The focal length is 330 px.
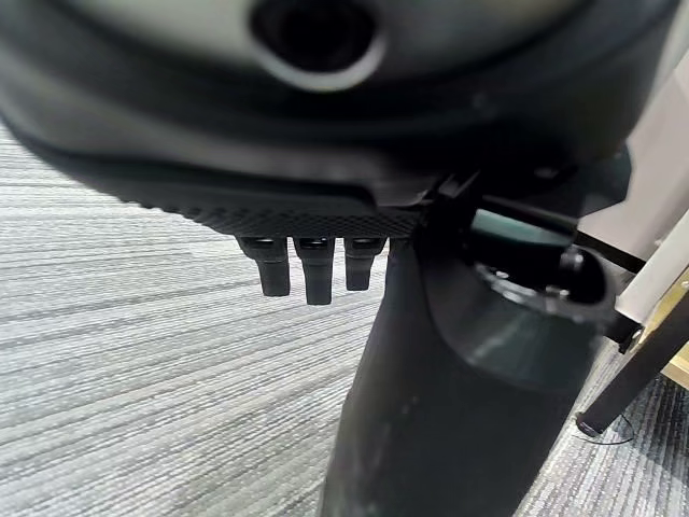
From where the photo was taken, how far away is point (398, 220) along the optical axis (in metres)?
0.07

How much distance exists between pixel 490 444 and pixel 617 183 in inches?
2.17

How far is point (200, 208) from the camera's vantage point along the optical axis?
69mm

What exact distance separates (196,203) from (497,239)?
60 mm

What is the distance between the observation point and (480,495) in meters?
0.07

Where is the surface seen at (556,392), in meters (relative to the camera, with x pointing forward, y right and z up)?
(0.058, 0.035, -0.021)

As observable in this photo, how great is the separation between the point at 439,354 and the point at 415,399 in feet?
0.04

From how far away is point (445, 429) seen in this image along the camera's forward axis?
66mm

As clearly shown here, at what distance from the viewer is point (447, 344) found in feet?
0.20

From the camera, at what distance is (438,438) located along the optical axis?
0.07 meters

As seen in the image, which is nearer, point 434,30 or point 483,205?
point 434,30

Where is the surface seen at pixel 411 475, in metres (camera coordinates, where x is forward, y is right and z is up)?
(0.073, 0.012, -0.046)

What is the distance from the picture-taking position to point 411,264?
67mm

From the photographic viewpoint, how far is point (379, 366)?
0.07m

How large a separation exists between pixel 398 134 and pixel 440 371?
0.04 metres

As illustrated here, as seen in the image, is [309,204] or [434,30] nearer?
[434,30]

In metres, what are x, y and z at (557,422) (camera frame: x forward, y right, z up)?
(0.063, 0.038, -0.029)

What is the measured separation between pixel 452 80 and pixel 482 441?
6.4cm

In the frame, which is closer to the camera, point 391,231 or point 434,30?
point 434,30

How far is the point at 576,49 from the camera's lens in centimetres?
4.1
